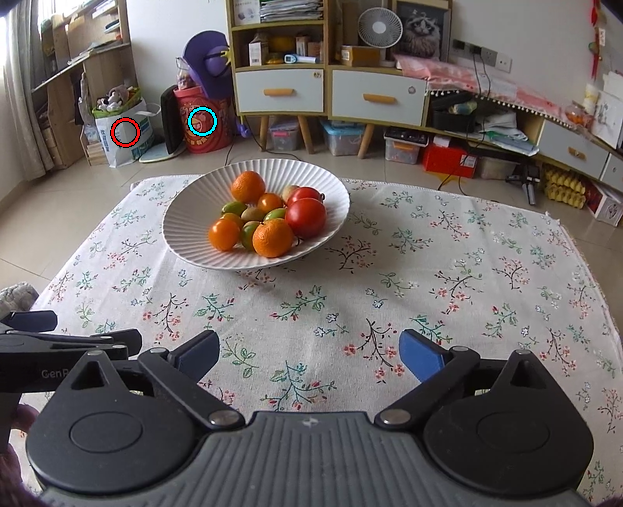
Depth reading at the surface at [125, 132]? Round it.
approximately 116 cm
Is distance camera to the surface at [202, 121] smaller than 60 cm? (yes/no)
no
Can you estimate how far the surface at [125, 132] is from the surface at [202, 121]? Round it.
approximately 46 cm
